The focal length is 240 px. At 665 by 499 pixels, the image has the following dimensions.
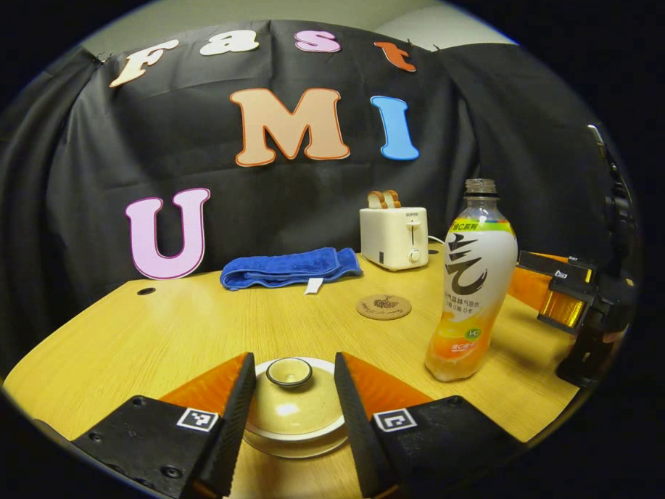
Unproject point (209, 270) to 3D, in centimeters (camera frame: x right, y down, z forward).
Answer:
(-43.0, 8.5, 73.3)

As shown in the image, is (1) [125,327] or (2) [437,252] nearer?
(1) [125,327]

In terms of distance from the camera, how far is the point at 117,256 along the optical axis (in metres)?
0.598

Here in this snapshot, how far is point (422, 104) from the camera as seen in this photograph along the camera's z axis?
0.856 meters

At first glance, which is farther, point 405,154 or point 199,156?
point 405,154

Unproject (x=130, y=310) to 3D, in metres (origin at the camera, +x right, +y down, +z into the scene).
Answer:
(-0.446, 0.157, 0.358)

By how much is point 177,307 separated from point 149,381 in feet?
0.905

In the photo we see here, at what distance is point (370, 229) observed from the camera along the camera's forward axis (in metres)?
0.715

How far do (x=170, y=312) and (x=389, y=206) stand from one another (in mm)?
645

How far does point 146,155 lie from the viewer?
22.74 inches

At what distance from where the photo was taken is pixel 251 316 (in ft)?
1.238

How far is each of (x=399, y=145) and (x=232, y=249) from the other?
0.810 meters

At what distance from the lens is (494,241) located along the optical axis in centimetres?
14.0

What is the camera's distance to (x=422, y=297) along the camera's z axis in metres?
0.430

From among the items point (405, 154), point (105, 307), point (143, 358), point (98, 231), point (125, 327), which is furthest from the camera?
point (405, 154)

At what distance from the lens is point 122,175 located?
0.558 metres

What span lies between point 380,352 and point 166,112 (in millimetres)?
1026

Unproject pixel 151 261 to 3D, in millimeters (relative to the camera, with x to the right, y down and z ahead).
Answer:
(-625, 44, 631)

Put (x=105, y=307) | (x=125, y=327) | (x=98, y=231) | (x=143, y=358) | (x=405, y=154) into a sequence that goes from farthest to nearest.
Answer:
(x=405, y=154) → (x=98, y=231) → (x=105, y=307) → (x=125, y=327) → (x=143, y=358)

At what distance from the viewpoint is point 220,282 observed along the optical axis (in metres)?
0.590

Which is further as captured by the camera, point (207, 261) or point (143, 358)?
point (207, 261)

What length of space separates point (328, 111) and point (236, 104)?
333 millimetres

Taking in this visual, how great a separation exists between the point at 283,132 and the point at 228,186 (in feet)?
0.930
